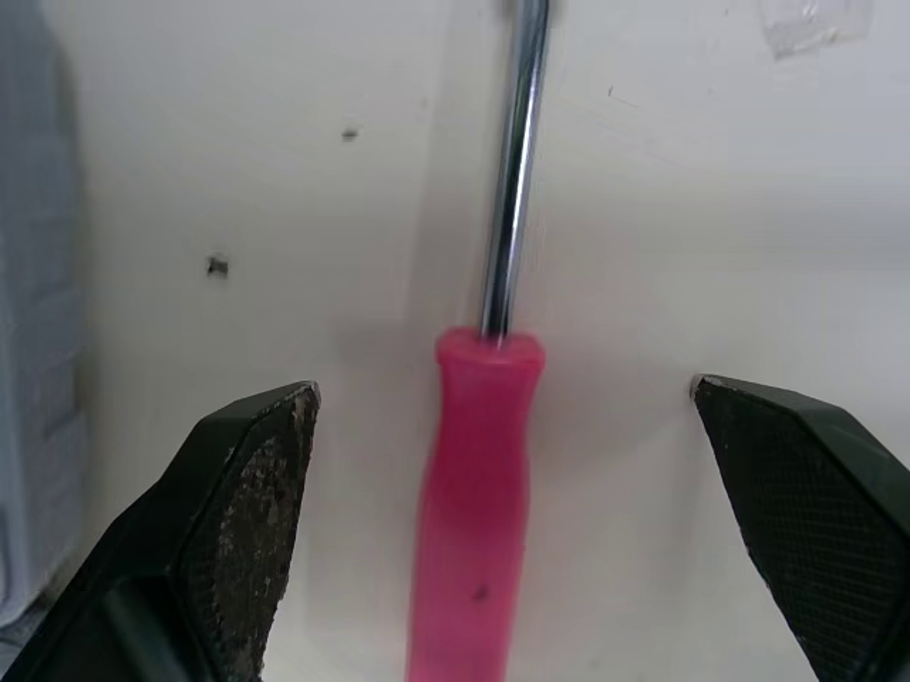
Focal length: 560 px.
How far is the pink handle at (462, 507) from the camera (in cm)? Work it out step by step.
True size ≈ 1.9 cm
Endpoints: (421, 503), (527, 514)
Size in the image = √((527 - 421)² + (514 - 503)²) = 107 px
Distance from the camera = focal length · true size / size in the image = 560 · 1.9 / 107 = 9.9 cm
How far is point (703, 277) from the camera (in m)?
0.093
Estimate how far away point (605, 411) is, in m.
0.099
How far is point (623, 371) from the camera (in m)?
0.097
